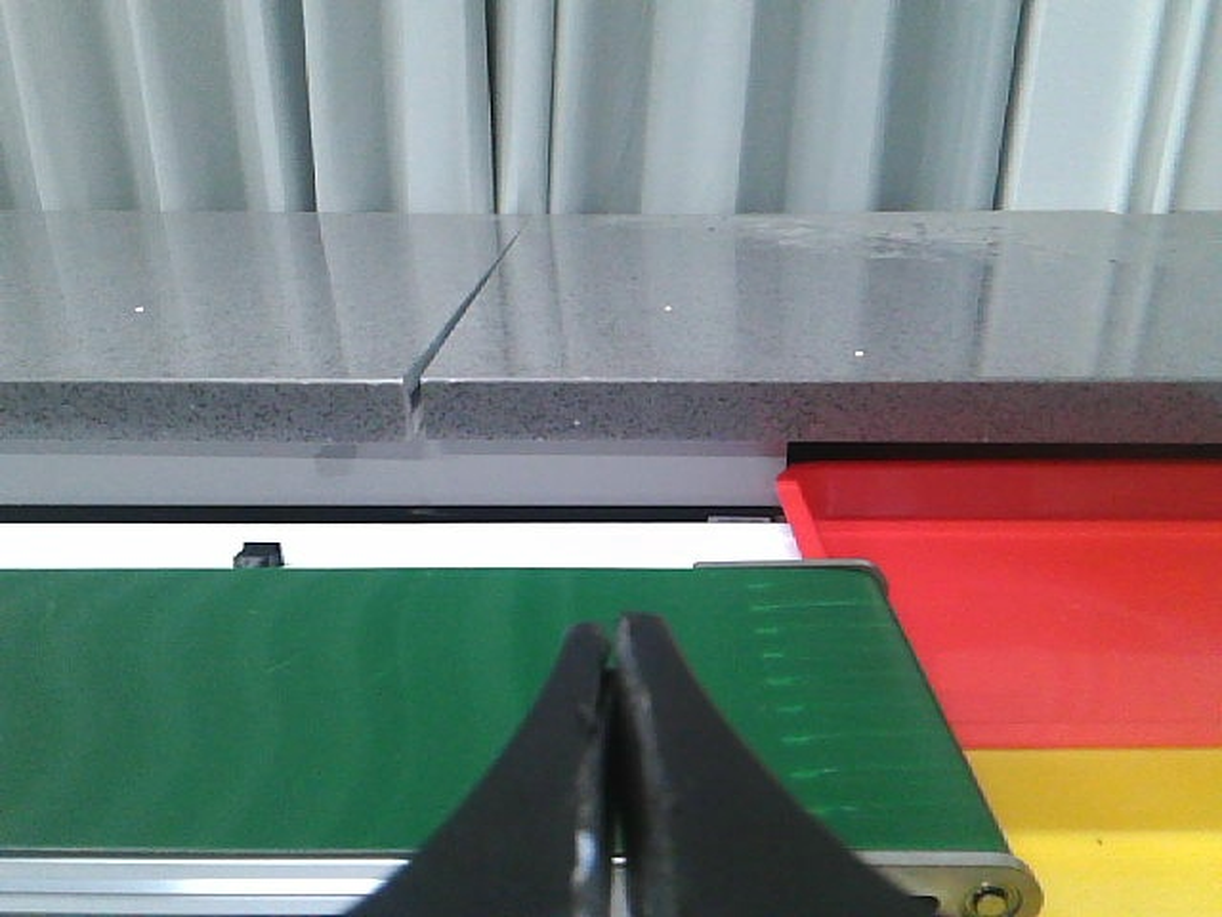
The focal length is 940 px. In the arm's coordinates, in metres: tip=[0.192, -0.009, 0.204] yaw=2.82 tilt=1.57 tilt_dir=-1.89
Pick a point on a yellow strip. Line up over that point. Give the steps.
Yellow strip: pixel (1117, 830)
Spot straight below the gripper: below the picture
Offset right in the picture ~ 0.176 m
Offset up in the picture ~ 0.175 m
Picture right, in the arm's axes = (cos(yaw), sin(yaw)) = (cos(2.82), sin(2.82)) = (-0.949, 0.316)
Picture up, in the arm's axes = (-sin(yaw), cos(yaw)) = (-0.316, -0.949)
Move = offset right * picture right + offset up * picture up = 0.176 * (-0.949, 0.316) + 0.175 * (-0.316, -0.949) = (-0.222, -0.110) m
New position = tip + move = (0.192, -0.009) + (-0.222, -0.110) = (-0.030, -0.119) m
Distance to move = sqrt((-0.222)**2 + (-0.110)**2) = 0.248 m
Lined up already (within 0.02 m)? 0.248 >= 0.02, so no
